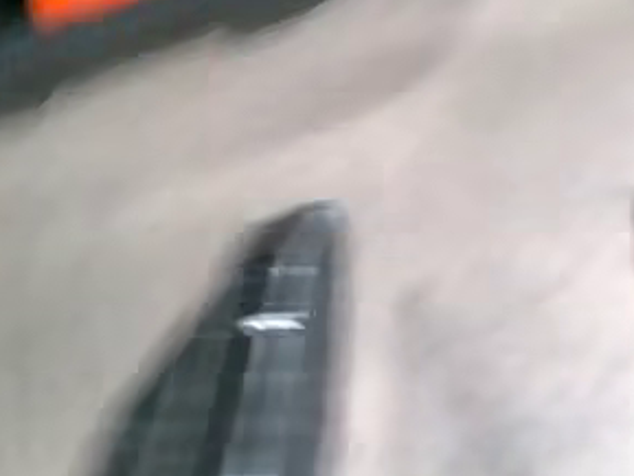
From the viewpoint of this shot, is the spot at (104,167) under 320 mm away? yes
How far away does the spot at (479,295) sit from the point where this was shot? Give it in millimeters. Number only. 117
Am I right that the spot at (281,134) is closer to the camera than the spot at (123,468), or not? no
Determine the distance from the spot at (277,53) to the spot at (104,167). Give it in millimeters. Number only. 30
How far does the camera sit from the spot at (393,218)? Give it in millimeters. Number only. 121
